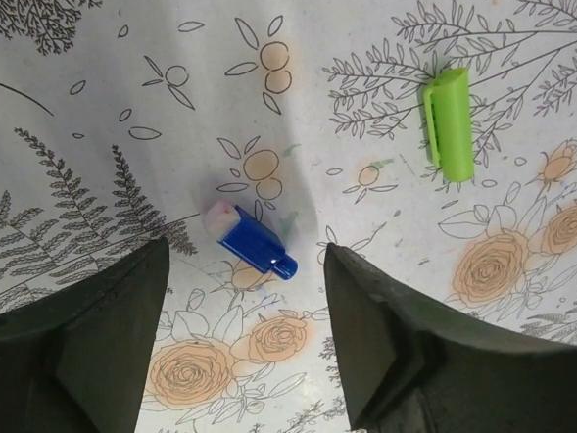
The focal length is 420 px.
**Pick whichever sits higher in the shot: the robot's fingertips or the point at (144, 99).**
The point at (144, 99).

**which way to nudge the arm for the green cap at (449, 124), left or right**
Right.

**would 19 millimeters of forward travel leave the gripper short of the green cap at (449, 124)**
Yep.

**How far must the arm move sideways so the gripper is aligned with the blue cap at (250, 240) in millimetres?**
Right by 3 millimeters.

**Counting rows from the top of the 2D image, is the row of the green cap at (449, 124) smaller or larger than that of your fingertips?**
Smaller.

